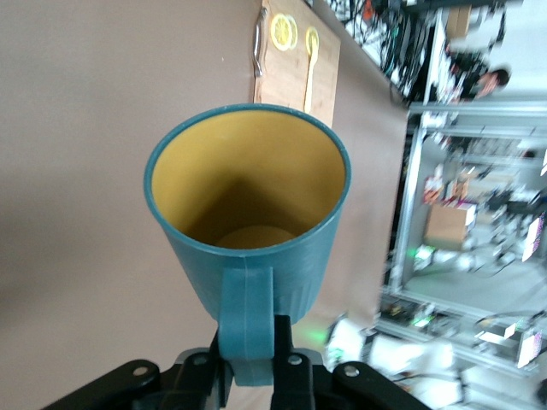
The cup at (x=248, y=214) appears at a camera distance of 19 centimetres.
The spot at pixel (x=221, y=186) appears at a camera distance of 17 centimetres.
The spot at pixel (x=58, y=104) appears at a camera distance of 33 centimetres.
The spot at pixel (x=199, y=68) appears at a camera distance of 48 centimetres.
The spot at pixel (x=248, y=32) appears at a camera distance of 56 centimetres.
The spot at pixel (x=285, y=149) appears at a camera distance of 16 centimetres.
